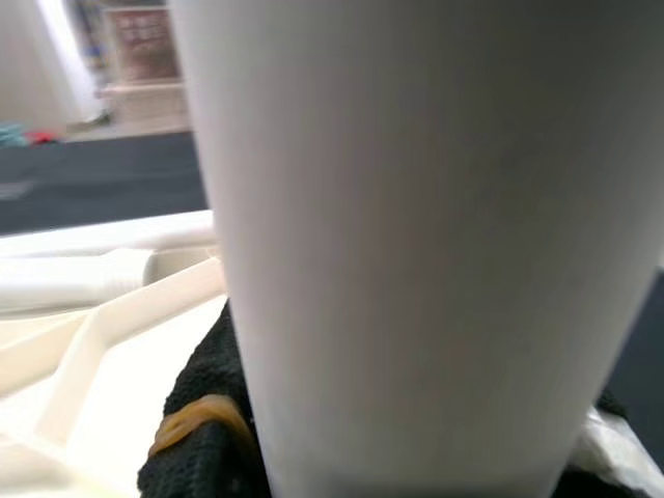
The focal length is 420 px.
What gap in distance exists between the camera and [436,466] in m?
0.063

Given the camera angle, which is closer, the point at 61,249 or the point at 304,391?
the point at 304,391

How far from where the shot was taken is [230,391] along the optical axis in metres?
0.068

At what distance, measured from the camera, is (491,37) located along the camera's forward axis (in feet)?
0.122

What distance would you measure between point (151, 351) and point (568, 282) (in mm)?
253

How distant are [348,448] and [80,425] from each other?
0.663 ft

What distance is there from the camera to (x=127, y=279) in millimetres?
282

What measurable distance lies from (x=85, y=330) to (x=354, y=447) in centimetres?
24.7

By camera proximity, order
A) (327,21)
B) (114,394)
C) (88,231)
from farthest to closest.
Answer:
(88,231) > (114,394) > (327,21)

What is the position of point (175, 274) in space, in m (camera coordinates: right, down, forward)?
(-0.108, 0.020, 0.292)

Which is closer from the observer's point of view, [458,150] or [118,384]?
[458,150]

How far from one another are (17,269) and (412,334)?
0.315m

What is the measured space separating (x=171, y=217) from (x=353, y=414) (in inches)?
11.81

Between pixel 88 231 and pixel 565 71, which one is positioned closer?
pixel 565 71

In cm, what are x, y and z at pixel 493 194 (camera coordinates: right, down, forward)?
(1.6, -0.5, 4.2)

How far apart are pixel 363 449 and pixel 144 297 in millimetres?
254

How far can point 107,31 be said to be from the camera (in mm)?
936

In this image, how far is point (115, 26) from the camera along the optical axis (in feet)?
3.061

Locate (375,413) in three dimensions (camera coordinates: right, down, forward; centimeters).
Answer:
(0.6, 2.3, 5.9)

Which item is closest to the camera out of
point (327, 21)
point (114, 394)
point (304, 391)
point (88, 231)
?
point (327, 21)

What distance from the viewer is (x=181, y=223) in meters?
0.323

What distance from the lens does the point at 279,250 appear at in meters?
0.051

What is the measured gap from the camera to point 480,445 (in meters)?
0.061
